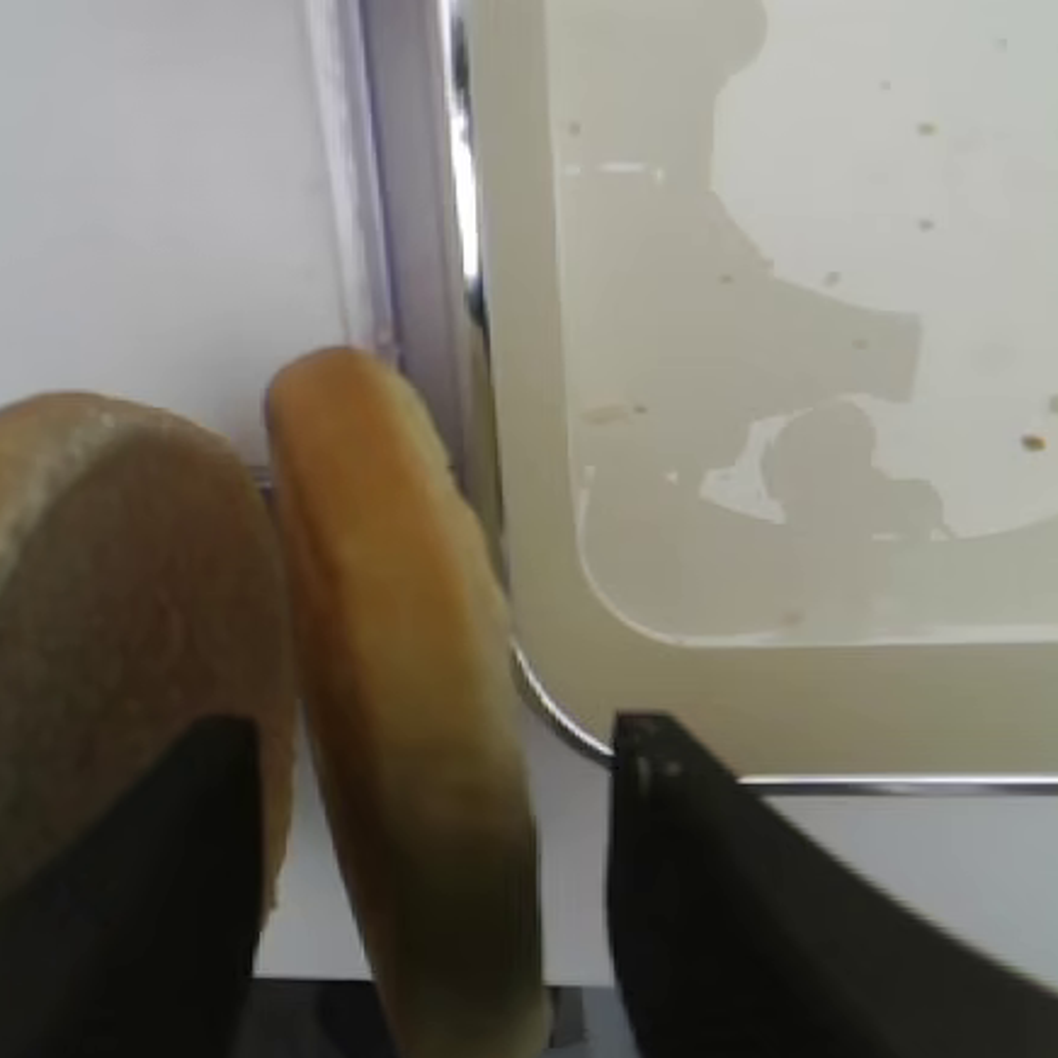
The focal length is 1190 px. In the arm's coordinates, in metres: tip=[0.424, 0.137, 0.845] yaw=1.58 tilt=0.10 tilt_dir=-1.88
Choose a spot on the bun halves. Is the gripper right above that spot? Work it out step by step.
Bun halves: pixel (401, 729)
Spot straight below the gripper: (437, 799)
Gap right in the picture ≈ -0.002 m
Gap up in the picture ≈ 0.014 m
Picture right, in the arm's axes = (cos(yaw), sin(yaw)) = (cos(1.58), sin(1.58)) = (-0.009, 1.000)
Picture up, in the arm's axes = (-sin(yaw), cos(yaw)) = (-1.000, -0.009)
Move = gap right × picture right + gap up × picture up = -0.002 × (-0.009, 1.000) + 0.014 × (-1.000, -0.009) = (-0.014, -0.002) m
Goal = tip + move = (0.424, 0.137) + (-0.014, -0.002) = (0.410, 0.135) m
Distance to move = √((-0.014)² + (-0.002)²) = 0.014 m
Lined up (within 0.02 m)? 0.014 < 0.02, so yes
